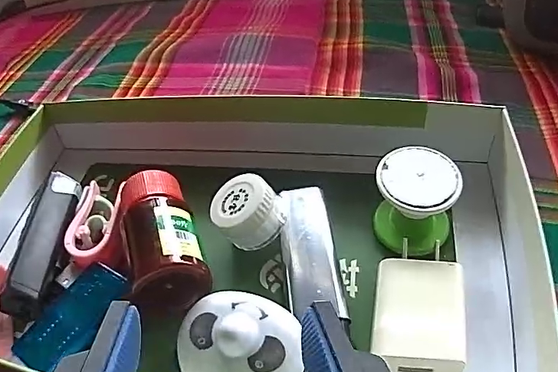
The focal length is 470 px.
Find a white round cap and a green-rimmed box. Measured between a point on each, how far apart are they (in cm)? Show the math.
White round cap: at (247, 209), depth ≈ 18.3 cm
Green-rimmed box: at (327, 143), depth ≈ 22.1 cm
Gap in the image plane ≈ 5.1 cm
Depth gap = 22.1 - 18.3 = 3.8 cm
Total distance = √(gap in the image plane² + depth gap²) = √(5.1² + 3.8²) = 6.4 cm
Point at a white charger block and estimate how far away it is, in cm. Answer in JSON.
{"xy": [421, 306], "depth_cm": 14.6}
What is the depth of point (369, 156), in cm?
21.7
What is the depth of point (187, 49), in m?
0.329
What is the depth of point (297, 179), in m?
0.223
